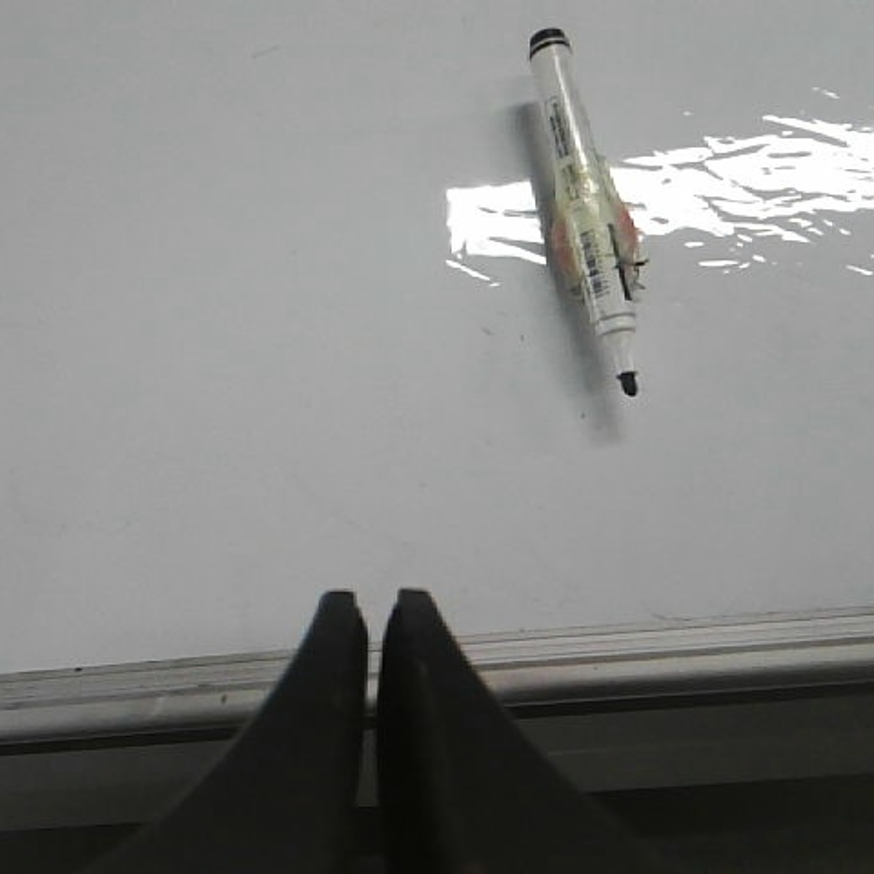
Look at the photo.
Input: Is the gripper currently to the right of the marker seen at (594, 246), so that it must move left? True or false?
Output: false
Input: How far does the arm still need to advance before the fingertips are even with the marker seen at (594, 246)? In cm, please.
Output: around 20.1 cm
